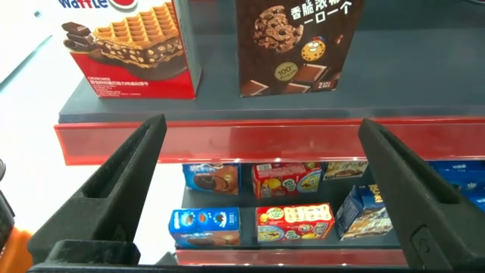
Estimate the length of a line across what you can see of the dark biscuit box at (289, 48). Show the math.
Actual size ≈ 8.1 cm
Opposite edges: (238, 48), (348, 48)
Size in the image = 348 − 238 = 110 px
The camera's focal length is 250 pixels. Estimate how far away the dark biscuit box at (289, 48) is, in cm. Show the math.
Distance = focal length × actual size ÷ size in the image = 250 × 8.1 ÷ 110 = 18.4 cm
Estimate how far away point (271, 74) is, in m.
0.196
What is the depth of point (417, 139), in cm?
20.6
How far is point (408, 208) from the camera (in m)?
0.087
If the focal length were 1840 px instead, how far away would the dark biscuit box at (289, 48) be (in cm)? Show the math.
Distance = focal length × actual size ÷ size in the image = 1840 × 8.1 ÷ 110 = 135.5 cm
